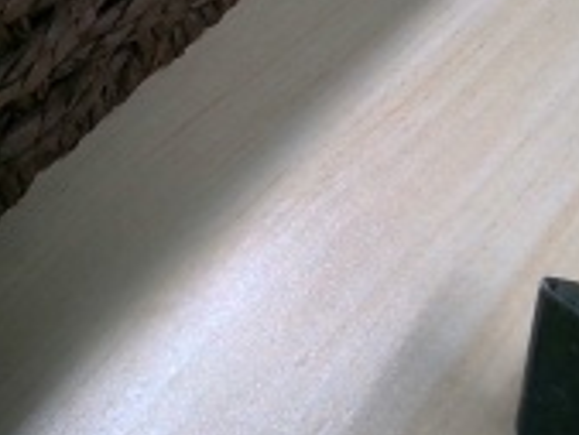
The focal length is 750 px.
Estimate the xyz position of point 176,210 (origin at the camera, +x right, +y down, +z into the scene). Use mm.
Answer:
(-18, -1, 118)

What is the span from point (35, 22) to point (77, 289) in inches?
1.51

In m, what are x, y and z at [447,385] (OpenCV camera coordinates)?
(0.022, 0.024, 0.109)

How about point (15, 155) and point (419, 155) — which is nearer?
point (15, 155)

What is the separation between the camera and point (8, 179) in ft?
0.350

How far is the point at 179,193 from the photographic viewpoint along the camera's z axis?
120mm

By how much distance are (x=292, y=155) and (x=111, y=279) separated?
0.038 m

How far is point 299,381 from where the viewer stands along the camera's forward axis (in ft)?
0.347

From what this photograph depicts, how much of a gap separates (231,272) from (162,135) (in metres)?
0.028

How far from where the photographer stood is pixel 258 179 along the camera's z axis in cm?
12.4

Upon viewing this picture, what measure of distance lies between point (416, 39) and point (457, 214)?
0.127 ft

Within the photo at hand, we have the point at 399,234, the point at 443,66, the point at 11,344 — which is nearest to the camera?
the point at 11,344

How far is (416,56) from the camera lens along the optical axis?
144mm

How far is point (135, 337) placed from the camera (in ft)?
0.345

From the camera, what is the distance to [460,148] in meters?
0.134

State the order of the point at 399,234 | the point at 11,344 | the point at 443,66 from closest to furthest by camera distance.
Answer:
the point at 11,344
the point at 399,234
the point at 443,66

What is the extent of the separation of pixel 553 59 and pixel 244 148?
0.202 feet

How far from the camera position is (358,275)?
0.384ft

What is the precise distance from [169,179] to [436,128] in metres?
0.048

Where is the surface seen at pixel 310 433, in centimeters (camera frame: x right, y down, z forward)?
(0.3, 3.0, 10.2)

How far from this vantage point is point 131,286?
0.110 meters

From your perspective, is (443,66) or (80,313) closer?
(80,313)

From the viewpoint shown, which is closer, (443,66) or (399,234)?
(399,234)
